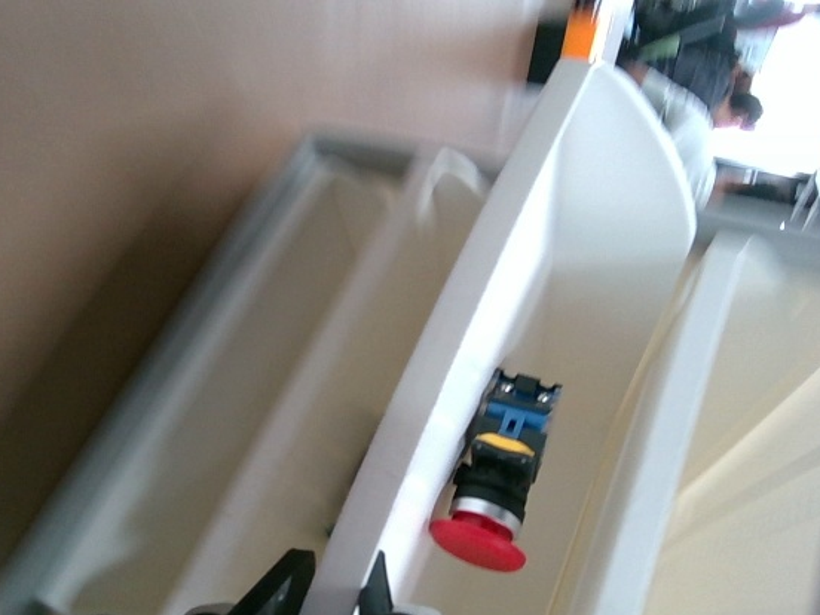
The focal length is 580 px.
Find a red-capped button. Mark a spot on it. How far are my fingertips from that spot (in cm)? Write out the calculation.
Where the fingertips would meet: pixel (330, 580), depth ≈ 16.4 cm
Red-capped button: pixel (479, 541), depth ≈ 20.9 cm
Forward = object depth − fingertip depth = 20.9 − 16.4 = 4.5 cm
Right of the fingertips ≈ 5.1 cm
Down from the fingertips ≈ 0.3 cm
Distance = √(forward² + right² + down²) = √(4.5² + 5.1² + 0.3²) = 6.8 cm
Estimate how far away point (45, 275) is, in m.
0.21
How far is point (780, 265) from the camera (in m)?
0.26
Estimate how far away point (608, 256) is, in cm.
25.9
